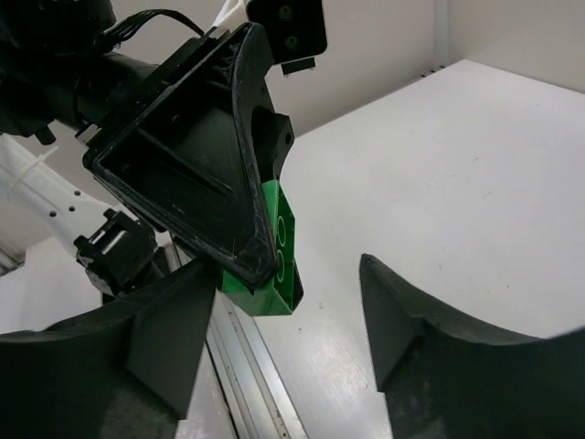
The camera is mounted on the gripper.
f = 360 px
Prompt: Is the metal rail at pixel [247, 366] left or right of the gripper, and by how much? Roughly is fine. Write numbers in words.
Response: left six centimetres

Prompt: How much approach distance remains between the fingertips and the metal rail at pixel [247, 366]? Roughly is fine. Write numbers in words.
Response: six centimetres

